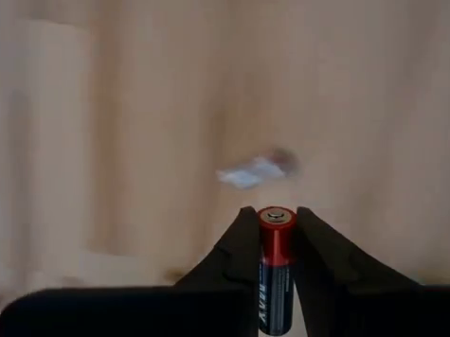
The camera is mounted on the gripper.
Based on the photo, is the silvery battery at (x=272, y=165) too wide to grip with fingers that open to 0.9 centimetres? (yes/no)
yes
In this photo, which way must the silvery battery at (x=272, y=165) travel vertically to reach the black-and-copper cylindrical battery at (x=278, y=218): up or down?
down
Destination is the silvery battery at (x=272, y=165). Moving the black-and-copper cylindrical battery at (x=278, y=218) there: closer to the camera or farther from the camera?
farther
